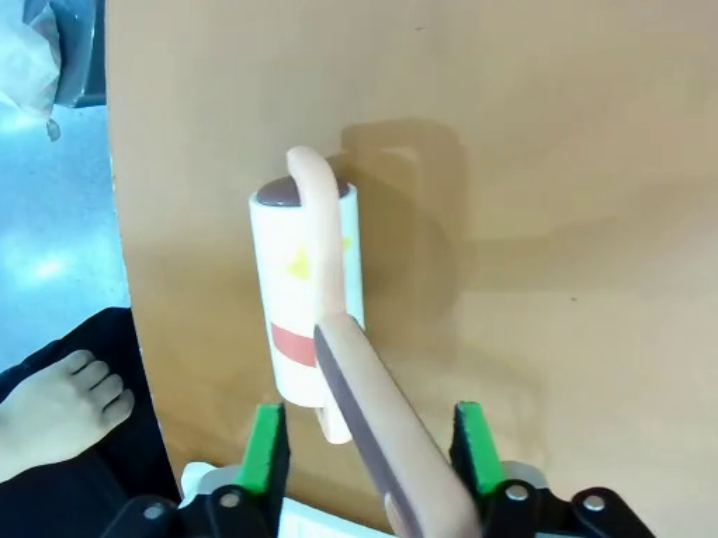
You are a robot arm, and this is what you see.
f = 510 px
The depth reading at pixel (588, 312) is 22 centimetres.
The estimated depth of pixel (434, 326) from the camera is 26 centimetres.
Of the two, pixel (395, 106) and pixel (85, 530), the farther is pixel (85, 530).
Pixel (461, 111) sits 21 centimetres from the camera.
